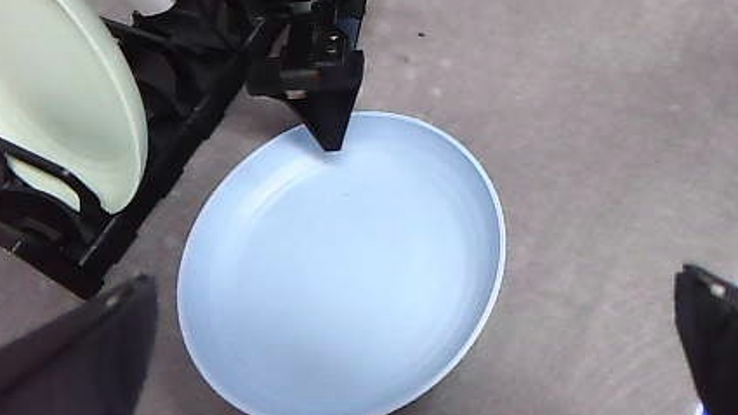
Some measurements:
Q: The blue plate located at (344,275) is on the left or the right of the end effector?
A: left
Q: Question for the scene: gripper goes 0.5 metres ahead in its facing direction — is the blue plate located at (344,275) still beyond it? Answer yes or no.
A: no
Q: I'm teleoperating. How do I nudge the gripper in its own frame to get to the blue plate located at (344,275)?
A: left by 0.045 metres, down by 0.176 metres, forward by 0.306 metres
